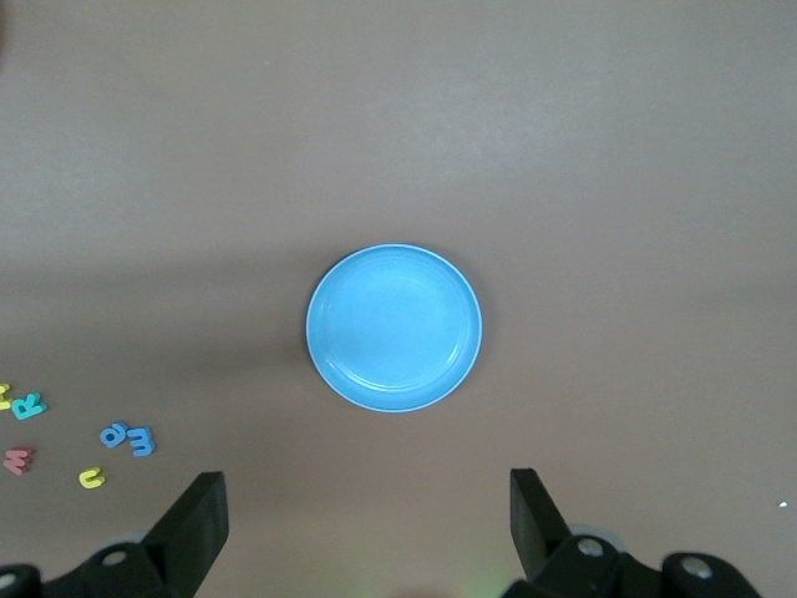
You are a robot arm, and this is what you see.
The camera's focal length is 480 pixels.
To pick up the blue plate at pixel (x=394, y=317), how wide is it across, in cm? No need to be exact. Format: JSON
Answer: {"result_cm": 20}
